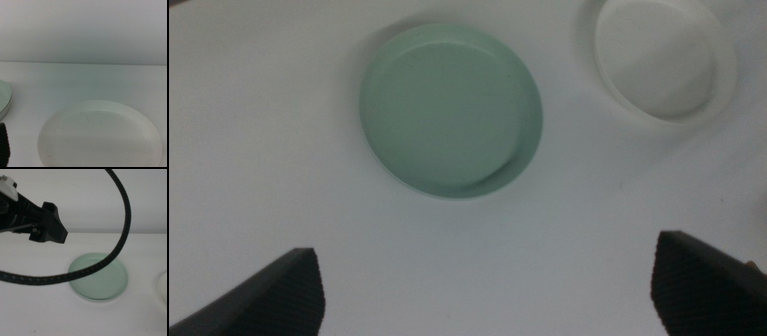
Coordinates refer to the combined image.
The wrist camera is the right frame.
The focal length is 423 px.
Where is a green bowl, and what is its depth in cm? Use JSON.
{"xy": [450, 110], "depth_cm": 44.4}
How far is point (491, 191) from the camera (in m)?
0.416
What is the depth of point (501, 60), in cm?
47.3
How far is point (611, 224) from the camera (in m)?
0.443
